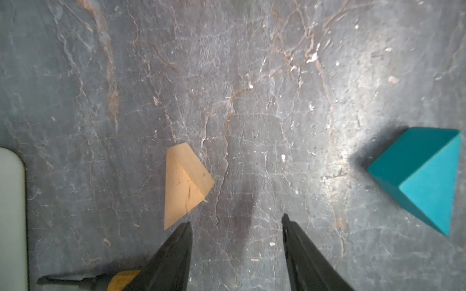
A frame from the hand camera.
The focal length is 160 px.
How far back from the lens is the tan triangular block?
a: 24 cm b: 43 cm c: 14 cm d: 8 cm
c
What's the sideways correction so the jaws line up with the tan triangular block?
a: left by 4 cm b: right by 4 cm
a
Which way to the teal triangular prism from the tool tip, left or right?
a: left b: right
b
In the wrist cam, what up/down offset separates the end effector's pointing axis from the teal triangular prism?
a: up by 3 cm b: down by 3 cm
a
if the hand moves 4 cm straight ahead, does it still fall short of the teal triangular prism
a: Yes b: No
b
